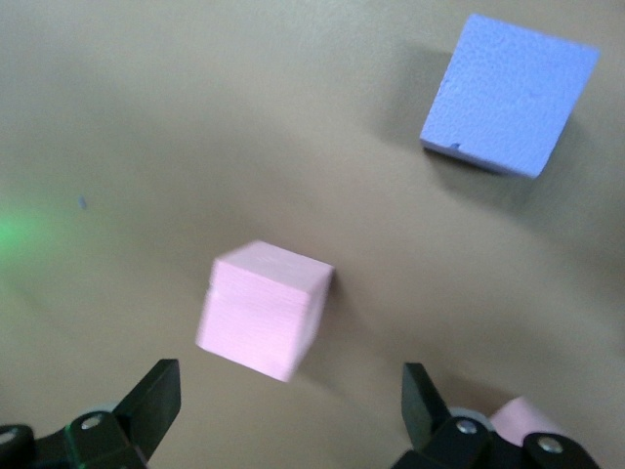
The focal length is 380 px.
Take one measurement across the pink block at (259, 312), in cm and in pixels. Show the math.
Real size ≈ 8.0 cm
Opposite edges: (242, 364), (281, 249)
Apparent size = sqrt((281 - 242)^2 + (364 - 249)^2) = 121 px
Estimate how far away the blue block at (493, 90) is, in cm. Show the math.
Real size ≈ 5.8 cm
Opposite edges: (446, 72), (566, 120)
Apparent size = sqrt((566 - 446)^2 + (120 - 72)^2) = 129 px
Depth = focal length * real size / apparent size = 380 * 5.8 / 129 = 17.1 cm
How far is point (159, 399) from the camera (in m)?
0.130
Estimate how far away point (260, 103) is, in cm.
26.3
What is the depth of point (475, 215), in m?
0.241
